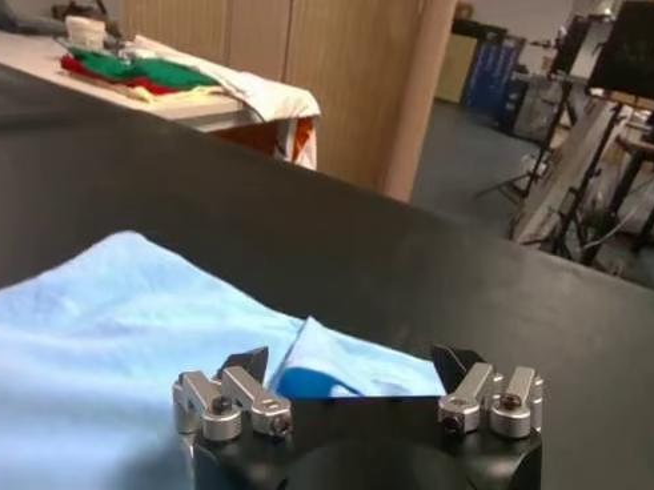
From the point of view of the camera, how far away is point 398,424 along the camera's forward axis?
150mm

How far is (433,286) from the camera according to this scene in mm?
386

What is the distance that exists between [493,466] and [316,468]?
0.054 m

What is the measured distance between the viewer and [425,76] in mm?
1386

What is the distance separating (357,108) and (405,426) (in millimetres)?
1820

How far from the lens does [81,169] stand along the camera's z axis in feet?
1.572

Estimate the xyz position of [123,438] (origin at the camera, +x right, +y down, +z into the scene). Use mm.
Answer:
(-91, 87, 195)

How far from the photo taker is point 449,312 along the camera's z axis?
355mm

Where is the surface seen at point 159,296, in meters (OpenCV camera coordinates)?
(-0.111, 0.034, 0.291)

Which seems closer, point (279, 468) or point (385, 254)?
point (279, 468)

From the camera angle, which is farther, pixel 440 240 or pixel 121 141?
pixel 121 141

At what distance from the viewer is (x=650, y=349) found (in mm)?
356

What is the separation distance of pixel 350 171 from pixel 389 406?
1.875 metres

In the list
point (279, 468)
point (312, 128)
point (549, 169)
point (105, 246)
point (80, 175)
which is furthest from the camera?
point (549, 169)

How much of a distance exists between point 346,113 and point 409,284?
1.589 metres

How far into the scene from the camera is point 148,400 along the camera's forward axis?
20.9cm

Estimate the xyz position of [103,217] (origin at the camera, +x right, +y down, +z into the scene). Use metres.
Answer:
(-0.203, -0.025, 0.397)

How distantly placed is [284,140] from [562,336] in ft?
3.227

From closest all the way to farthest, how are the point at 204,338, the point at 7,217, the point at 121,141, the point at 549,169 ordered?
the point at 204,338, the point at 7,217, the point at 121,141, the point at 549,169

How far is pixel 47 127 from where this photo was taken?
1.892 ft

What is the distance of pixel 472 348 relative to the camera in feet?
1.048

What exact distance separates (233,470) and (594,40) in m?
2.936
